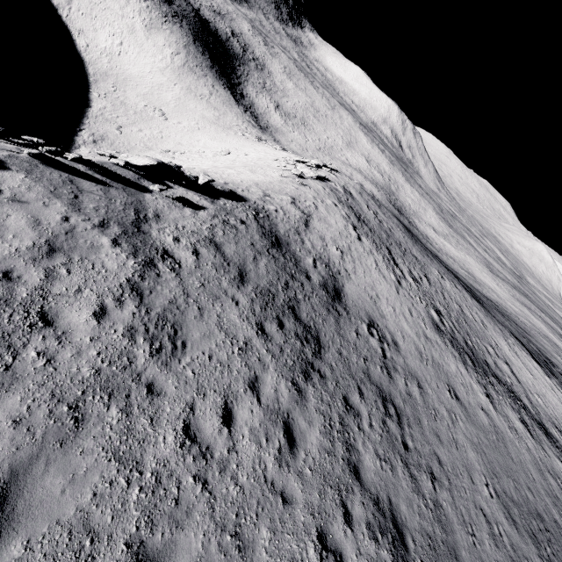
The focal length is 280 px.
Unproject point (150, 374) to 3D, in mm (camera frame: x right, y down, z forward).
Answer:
(-3127, 2243, 6738)

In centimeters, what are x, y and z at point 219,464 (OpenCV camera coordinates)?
(-141, 418, 638)

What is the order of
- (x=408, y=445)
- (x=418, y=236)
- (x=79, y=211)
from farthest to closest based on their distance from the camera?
(x=418, y=236) > (x=408, y=445) > (x=79, y=211)

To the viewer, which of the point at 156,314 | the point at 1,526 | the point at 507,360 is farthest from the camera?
the point at 507,360

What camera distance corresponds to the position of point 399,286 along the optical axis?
2105 centimetres

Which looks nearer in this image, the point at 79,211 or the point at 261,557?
the point at 261,557

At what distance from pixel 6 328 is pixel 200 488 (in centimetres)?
515

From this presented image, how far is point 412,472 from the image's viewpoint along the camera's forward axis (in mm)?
9766

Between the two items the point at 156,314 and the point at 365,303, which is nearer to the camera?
the point at 156,314

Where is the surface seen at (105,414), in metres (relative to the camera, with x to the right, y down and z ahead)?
(-3.58, 2.72, 5.75)

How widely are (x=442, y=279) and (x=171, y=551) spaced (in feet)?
107

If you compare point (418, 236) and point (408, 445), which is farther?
point (418, 236)

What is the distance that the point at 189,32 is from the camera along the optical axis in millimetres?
66812

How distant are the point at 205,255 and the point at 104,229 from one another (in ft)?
10.7

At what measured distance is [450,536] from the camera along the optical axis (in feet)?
29.4

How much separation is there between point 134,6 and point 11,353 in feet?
274

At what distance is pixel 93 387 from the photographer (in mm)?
5906

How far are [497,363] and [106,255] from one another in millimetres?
28808

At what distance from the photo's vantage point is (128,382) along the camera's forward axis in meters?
6.36

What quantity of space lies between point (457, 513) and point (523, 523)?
460 cm

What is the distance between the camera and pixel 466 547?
29.9ft

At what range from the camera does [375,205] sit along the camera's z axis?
1378 inches

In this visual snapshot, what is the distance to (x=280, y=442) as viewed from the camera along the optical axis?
761 cm
